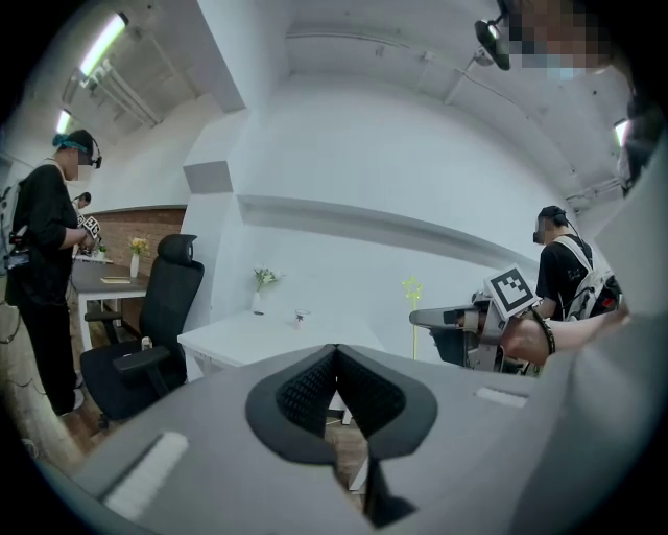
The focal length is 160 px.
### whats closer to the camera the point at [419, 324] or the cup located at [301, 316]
point at [419, 324]

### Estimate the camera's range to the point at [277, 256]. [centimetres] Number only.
100.5

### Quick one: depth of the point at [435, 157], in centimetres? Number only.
93.8

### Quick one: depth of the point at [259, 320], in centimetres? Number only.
78.2

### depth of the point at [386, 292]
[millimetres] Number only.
1014

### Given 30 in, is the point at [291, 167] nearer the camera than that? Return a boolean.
false

